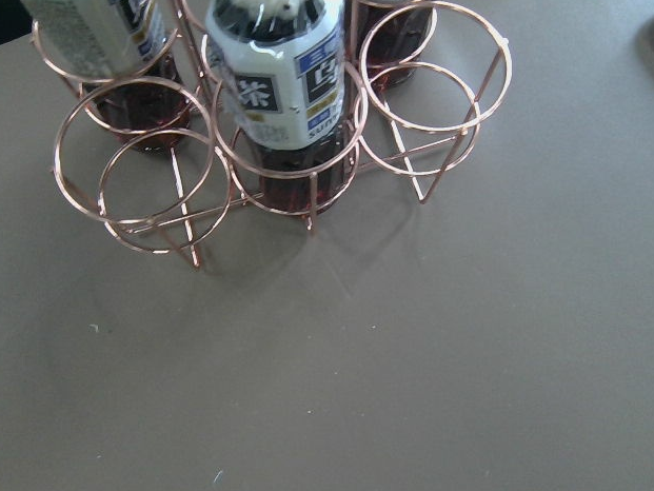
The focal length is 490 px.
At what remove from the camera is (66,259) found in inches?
14.33

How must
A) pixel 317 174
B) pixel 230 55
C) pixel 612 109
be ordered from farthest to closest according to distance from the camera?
pixel 612 109, pixel 317 174, pixel 230 55

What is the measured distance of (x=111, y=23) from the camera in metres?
0.254

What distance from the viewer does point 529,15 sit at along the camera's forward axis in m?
0.423

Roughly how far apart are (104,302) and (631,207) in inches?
15.91

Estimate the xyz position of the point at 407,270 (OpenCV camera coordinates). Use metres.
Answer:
(0.059, 0.018, 0.365)

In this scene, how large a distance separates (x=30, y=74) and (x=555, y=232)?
0.441 metres

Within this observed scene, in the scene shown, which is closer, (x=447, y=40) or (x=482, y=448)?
(x=482, y=448)

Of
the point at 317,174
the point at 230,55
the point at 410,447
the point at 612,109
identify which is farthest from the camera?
the point at 612,109

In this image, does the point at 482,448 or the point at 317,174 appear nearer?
the point at 317,174

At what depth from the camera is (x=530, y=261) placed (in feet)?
1.205

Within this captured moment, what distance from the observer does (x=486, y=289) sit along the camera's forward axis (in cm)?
36.1

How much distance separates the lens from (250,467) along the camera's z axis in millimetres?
328

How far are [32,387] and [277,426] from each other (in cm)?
17.4

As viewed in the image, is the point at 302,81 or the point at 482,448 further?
the point at 482,448

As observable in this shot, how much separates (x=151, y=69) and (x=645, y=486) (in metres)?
0.421

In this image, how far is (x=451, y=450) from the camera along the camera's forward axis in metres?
0.332

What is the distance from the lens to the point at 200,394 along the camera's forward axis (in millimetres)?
340

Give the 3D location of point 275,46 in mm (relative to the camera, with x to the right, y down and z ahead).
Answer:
(-20, -76, 189)

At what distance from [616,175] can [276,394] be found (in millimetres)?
310

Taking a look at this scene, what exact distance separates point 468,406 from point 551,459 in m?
0.065

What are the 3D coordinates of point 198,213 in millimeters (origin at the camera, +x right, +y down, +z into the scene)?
(-97, -24, 371)

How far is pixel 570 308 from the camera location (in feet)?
1.176
